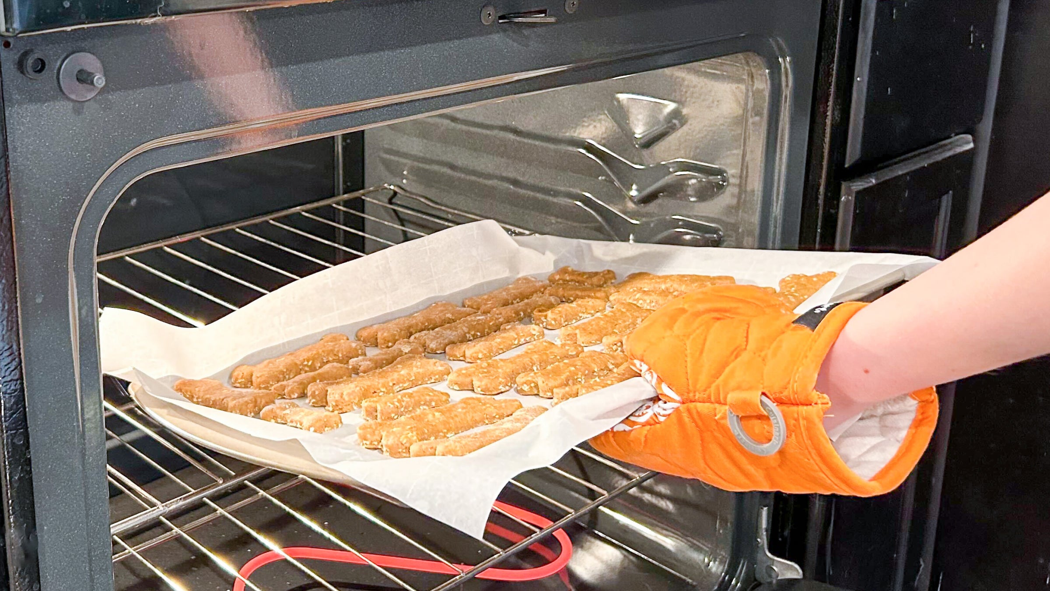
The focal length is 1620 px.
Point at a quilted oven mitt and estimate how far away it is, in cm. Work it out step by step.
Pixel: (758, 402)
Edge pixels: (626, 351), (922, 449)
Apparent size = √((922 - 626)² + (449 - 351)²) = 312 px
Physical size ≈ 15.8 cm
Depth = focal length · physical size / apparent size = 1620 · 15.8 / 312 = 82.0 cm
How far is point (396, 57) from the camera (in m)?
0.748
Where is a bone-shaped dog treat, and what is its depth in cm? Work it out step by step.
Pixel: (482, 324)
Edge pixels: (413, 342), (557, 298)
Apparent size = √((557 - 413)² + (342 - 298)²) = 151 px
Physical size ≈ 9.3 cm
Depth = focal length · physical size / apparent size = 1620 · 9.3 / 151 = 99.8 cm
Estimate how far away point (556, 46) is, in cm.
81.2
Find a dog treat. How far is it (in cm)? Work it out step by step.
Pixel: (439, 420)
Edge pixels: (357, 437), (519, 403)
Apparent size = √((519 - 357)² + (437 - 403)²) = 166 px
Physical size ≈ 8.8 cm
Depth = focal length · physical size / apparent size = 1620 · 8.8 / 166 = 85.9 cm
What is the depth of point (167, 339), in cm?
93.6
